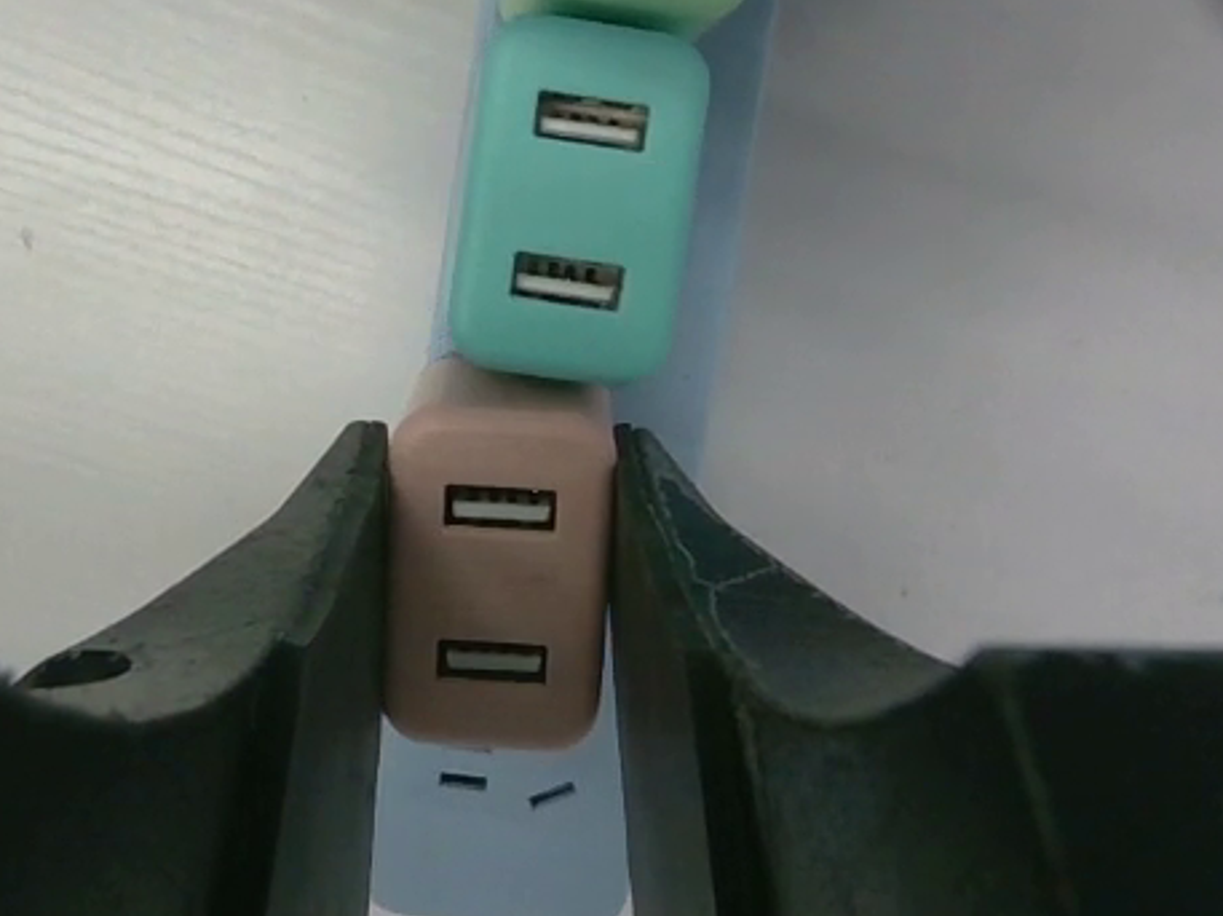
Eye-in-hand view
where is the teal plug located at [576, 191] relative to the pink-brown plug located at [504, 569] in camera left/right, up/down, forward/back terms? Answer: Right: 0.8 cm / up: 4.1 cm / forward: 0.3 cm.
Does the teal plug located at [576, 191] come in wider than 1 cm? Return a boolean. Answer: True
